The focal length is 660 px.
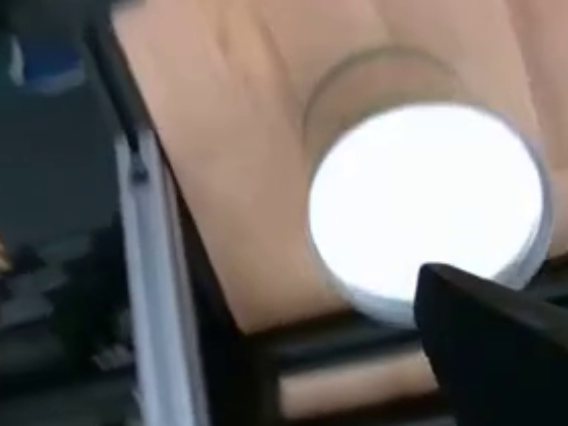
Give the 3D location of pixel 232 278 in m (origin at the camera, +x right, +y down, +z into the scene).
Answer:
(-0.026, 0.032, 0.322)

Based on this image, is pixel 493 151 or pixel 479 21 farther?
pixel 479 21

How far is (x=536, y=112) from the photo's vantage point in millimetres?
286

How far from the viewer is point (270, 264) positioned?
0.318m

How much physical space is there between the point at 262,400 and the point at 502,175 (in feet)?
0.500

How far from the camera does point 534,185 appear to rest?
19.4 centimetres

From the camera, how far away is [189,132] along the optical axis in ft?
0.960

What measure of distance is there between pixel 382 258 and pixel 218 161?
0.385 feet

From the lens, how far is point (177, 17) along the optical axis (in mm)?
272

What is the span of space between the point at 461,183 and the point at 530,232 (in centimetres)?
2.4

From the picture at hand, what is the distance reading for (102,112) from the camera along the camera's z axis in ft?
0.962

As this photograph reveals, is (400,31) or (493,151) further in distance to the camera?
(400,31)

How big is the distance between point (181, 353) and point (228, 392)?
3.9 cm

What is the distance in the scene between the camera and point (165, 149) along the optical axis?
29.6 cm

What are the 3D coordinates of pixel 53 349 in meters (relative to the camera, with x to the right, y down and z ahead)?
(-0.126, 0.075, 0.349)

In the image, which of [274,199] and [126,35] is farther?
[274,199]

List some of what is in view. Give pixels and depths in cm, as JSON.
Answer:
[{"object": "white-topped can", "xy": [427, 203], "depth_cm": 19.6}]

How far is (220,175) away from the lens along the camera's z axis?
0.986ft
